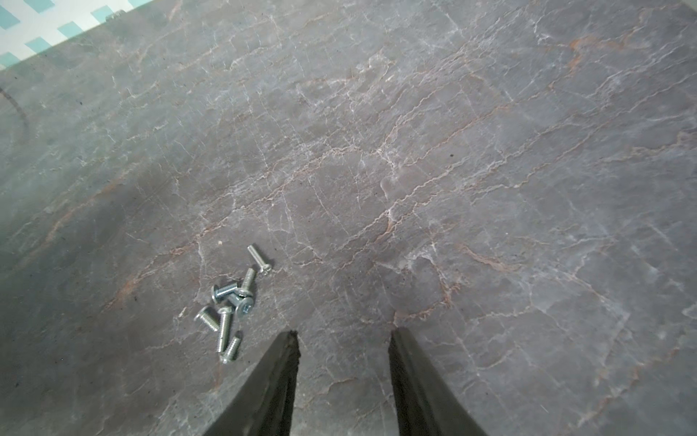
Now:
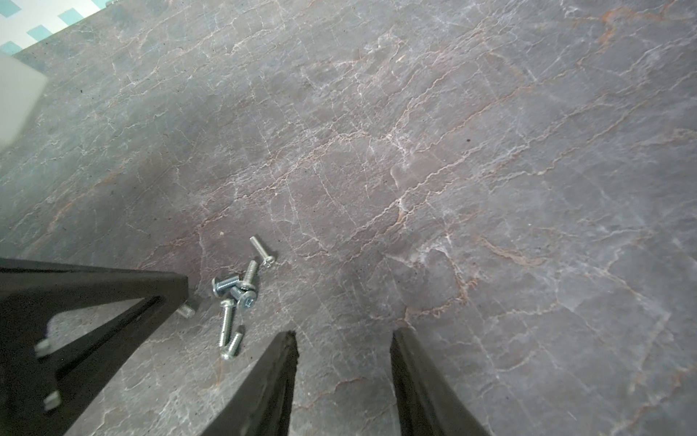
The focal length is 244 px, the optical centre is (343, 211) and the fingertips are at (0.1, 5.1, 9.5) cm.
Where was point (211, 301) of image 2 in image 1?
[209, 308]
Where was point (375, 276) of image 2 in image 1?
[366, 282]
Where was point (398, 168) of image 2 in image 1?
[387, 180]
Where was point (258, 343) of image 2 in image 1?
[255, 348]
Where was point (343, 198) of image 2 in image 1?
[337, 209]
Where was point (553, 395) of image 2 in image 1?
[528, 390]
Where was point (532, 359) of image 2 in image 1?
[509, 357]
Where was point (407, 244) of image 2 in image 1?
[396, 252]
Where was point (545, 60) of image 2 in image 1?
[520, 83]
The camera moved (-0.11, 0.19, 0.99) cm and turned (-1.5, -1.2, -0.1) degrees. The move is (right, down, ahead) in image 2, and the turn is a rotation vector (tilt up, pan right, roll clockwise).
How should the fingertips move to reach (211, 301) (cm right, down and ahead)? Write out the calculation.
In image 1: (209, 308)
Lens distortion: small
Corrected for the turn = (209, 308) rotated by (1.5, 1.2, 0.1) degrees = (217, 299)
Shift in x = 217 − 211 = 6 px, too small to triangulate
Depth ≈ 15.4 cm
Right of the camera ≈ -8.3 cm
Down from the camera ≈ 5.3 cm
From the fingertips = (right, down, depth) − fingertips = (-8.3, 5.3, 15.4) − (0.1, 5.1, 9.5) = (-8.4, 0.2, 5.9) cm
Between the fingers? no
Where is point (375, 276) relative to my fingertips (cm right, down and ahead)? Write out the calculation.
In image 1: (366, 282)
Lens distortion: small
Corrected for the turn = (366, 282) rotated by (1.5, 1.2, 0.1) degrees = (371, 275)
Shift in x = 371 − 375 = -4 px, too small to triangulate
Depth ≈ 13.6 cm
Right of the camera ≈ 1.8 cm
Down from the camera ≈ 3.4 cm
From the fingertips = (right, down, depth) − fingertips = (1.8, 3.4, 13.6) − (0.1, 5.1, 9.5) = (1.7, -1.7, 4.1) cm
Between the fingers? no
